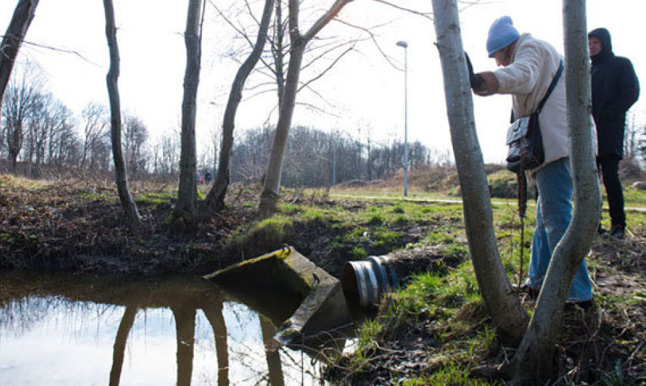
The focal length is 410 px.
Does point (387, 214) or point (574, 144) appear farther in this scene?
point (387, 214)

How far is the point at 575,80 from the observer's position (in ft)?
6.85

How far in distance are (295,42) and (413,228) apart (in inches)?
192

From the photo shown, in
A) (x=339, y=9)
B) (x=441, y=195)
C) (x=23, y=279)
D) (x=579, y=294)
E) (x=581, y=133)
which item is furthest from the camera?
(x=441, y=195)

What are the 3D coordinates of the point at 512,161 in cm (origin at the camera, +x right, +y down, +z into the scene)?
(134, -22, 293)

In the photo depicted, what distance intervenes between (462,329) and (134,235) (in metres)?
6.87

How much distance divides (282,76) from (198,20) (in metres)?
7.00

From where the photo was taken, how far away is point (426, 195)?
19.3 metres

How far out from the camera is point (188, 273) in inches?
290

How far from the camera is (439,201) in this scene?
1255cm

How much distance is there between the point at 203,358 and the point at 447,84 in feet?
10.4

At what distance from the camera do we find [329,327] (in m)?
4.38

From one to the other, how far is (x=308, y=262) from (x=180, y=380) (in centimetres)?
254

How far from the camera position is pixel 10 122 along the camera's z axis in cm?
4888

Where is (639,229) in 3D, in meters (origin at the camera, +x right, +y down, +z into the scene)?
(3.76, 0.43, 4.93)

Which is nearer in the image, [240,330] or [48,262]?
[240,330]

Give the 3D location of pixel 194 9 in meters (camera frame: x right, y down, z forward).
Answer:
(-2.64, -3.78, 8.55)

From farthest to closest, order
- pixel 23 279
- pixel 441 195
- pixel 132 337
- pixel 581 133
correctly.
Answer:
1. pixel 441 195
2. pixel 23 279
3. pixel 132 337
4. pixel 581 133

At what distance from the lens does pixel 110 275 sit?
7215 mm

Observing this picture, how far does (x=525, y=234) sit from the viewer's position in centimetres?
520

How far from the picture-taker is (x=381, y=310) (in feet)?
13.5

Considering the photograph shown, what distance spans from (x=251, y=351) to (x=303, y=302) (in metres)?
0.78

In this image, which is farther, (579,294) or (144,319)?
(144,319)
